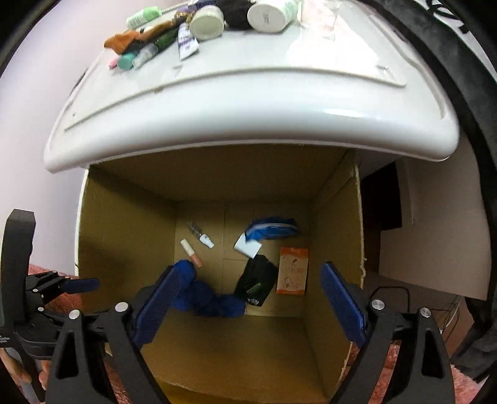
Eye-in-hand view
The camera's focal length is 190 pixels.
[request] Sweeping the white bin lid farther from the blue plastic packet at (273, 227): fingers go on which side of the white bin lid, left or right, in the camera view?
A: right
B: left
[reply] B
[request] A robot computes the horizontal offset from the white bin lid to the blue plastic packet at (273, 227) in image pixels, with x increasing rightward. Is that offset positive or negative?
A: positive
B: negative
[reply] B
